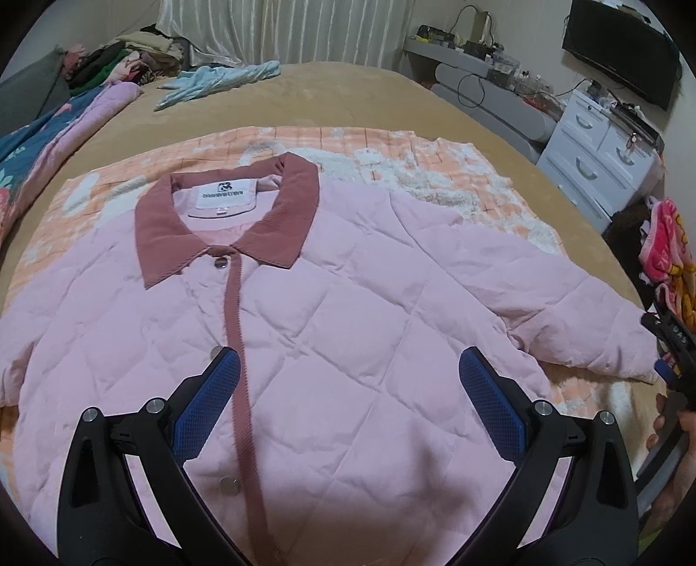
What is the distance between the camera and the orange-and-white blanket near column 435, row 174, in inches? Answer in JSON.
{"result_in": 16}
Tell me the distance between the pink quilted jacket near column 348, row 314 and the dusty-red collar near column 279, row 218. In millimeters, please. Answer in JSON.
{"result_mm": 125}
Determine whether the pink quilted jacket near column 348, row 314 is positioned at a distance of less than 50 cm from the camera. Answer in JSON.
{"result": true}
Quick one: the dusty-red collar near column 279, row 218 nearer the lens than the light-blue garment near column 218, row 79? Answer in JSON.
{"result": true}
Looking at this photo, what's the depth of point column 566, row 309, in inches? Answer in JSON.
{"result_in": 8}
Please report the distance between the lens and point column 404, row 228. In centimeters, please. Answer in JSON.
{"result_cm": 28}
